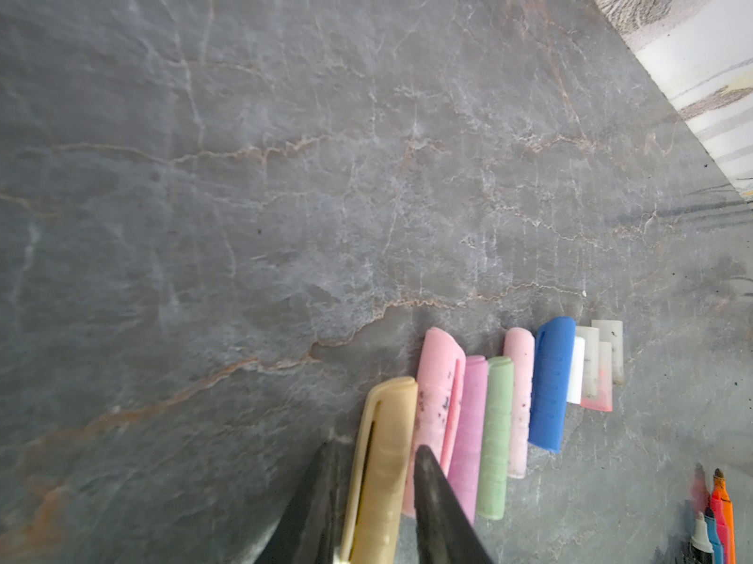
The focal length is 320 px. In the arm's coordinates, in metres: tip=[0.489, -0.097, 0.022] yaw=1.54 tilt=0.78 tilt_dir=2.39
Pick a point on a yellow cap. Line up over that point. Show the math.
Yellow cap: at (382, 478)
Where the gripper would land: (356, 450)
Gap right in the image: about 0.006 m
Gap up in the image: about -0.008 m
Image right, in the arm's axes = (cos(yaw), sin(yaw)) = (cos(1.54), sin(1.54)) = (0.031, 1.000)
Image up, in the arm's axes = (-sin(yaw), cos(yaw)) = (-1.000, 0.031)
Move = gap right * image right + gap up * image up = 0.006 * (0.031, 1.000) + (-0.008) * (-1.000, 0.031) = (0.008, 0.006) m
Goal = tip + move = (0.489, -0.097) + (0.008, 0.006) = (0.497, -0.091) m
Length of the move = sqrt(0.008^2 + 0.006^2) = 0.010 m
Lined up before moving (within 0.02 m)? 0.010 < 0.02, so yes
